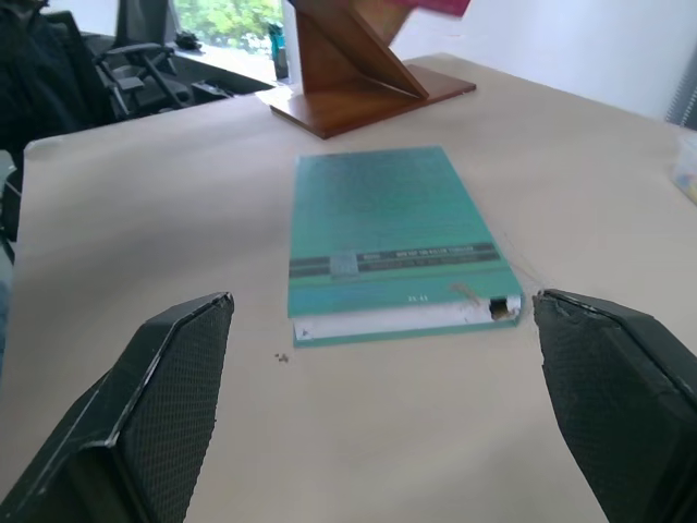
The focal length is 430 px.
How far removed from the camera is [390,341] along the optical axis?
306mm

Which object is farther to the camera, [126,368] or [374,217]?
[374,217]

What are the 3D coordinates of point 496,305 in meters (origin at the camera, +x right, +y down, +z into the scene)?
(0.108, 0.031, 0.307)

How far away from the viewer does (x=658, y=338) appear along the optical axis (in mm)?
70

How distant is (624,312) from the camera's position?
78 mm

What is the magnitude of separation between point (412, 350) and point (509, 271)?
9.6 centimetres

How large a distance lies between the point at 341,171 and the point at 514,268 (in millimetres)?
208

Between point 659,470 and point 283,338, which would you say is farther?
point 283,338

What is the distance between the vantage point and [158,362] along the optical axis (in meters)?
0.067

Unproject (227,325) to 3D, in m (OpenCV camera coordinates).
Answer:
(-0.028, 0.015, 0.101)

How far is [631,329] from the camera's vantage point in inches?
2.83

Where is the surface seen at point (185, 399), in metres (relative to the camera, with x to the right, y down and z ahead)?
(-0.028, 0.024, 0.074)

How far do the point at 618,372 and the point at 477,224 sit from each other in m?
0.317

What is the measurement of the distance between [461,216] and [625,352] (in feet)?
1.076

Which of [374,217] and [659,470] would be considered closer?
[659,470]

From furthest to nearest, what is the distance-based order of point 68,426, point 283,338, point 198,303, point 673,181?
point 673,181 → point 283,338 → point 198,303 → point 68,426

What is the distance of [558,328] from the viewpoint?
3.58 inches

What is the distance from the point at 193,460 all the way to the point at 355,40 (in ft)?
2.091

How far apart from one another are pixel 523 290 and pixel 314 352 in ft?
0.547

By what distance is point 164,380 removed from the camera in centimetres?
6.7

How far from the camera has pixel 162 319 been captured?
0.258 ft

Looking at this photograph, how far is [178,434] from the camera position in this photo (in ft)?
0.230

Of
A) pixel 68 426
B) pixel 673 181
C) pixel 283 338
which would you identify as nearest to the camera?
pixel 68 426
